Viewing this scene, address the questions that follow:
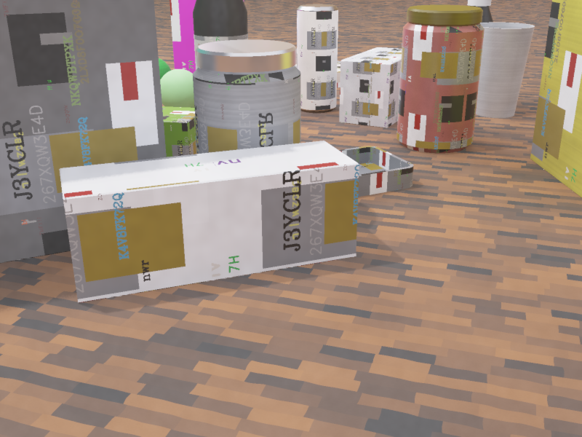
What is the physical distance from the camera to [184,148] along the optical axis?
636 mm

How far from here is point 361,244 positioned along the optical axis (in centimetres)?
49.4

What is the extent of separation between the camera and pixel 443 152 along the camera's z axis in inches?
27.81

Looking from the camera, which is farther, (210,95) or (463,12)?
(463,12)

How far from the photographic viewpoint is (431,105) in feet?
2.25

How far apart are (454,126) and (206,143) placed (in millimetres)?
307

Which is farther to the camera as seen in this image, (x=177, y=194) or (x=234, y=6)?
(x=234, y=6)

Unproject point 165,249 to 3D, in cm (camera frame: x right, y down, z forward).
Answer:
(-8.0, 2.0, 42.1)

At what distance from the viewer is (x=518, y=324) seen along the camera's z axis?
389 millimetres

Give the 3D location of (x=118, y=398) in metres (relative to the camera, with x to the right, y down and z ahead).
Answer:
(-0.085, 0.089, 0.327)

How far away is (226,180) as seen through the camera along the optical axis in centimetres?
41.8

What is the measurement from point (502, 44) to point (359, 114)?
7.58 inches

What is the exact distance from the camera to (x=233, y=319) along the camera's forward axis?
396 mm

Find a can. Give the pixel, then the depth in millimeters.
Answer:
[317, 56], 846 millimeters

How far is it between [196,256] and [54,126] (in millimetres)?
133

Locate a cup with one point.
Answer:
(502, 68)

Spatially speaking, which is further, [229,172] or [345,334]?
[229,172]

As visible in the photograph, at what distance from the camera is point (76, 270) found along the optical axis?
406mm

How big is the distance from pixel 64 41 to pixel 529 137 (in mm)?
537
